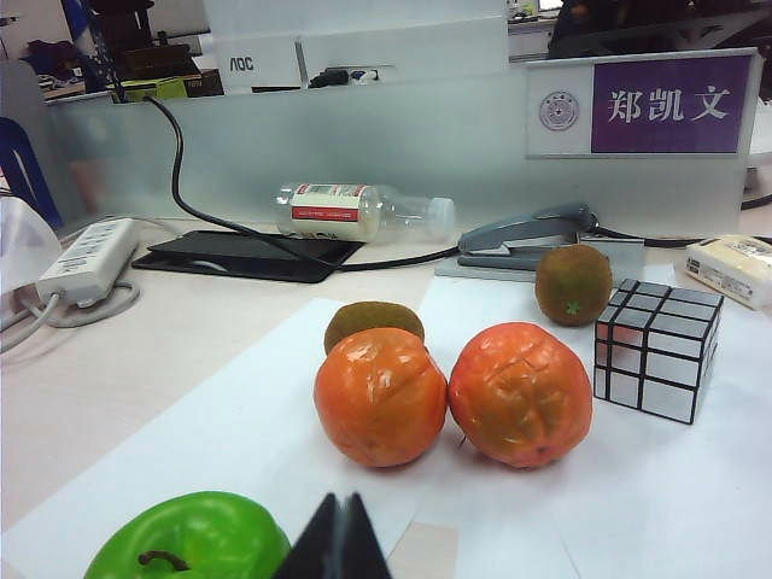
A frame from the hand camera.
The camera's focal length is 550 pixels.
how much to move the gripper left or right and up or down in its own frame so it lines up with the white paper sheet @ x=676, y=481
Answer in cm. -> right: 15.1 centimeters and down: 15.1 centimeters
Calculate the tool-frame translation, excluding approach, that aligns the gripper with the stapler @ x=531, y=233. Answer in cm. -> right: 12.6 centimeters and down: 13.6 centimeters
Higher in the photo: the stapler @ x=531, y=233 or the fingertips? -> the stapler @ x=531, y=233
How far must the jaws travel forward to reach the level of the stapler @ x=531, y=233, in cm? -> 39.0 centimeters
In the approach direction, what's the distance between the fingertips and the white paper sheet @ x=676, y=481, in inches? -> 5.1 inches
